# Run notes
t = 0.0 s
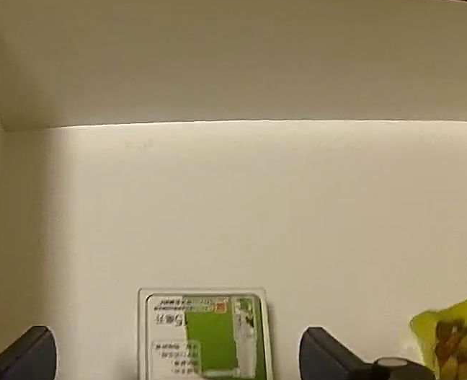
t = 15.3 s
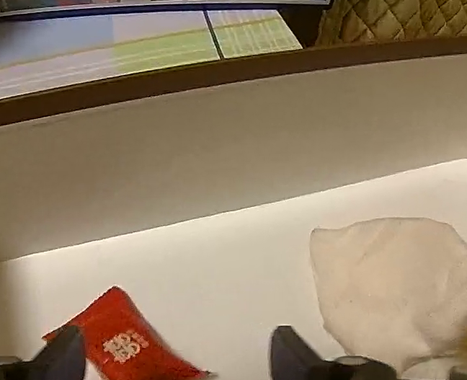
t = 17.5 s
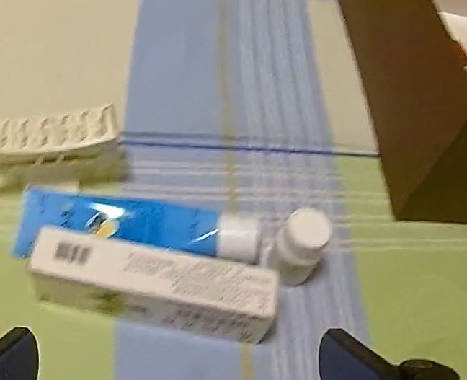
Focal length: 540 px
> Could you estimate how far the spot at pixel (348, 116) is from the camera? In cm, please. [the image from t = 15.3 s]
26.4 cm
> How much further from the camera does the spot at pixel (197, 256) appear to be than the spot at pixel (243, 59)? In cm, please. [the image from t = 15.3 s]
7.4 cm
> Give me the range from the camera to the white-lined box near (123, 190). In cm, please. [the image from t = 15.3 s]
25.3 cm
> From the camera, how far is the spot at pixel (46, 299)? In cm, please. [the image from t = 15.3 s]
26.2 cm
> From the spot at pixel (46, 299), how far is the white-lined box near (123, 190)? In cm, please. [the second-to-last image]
7.2 cm
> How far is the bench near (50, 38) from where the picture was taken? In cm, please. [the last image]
38.8 cm
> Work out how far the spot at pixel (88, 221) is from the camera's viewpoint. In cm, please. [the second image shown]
26.6 cm
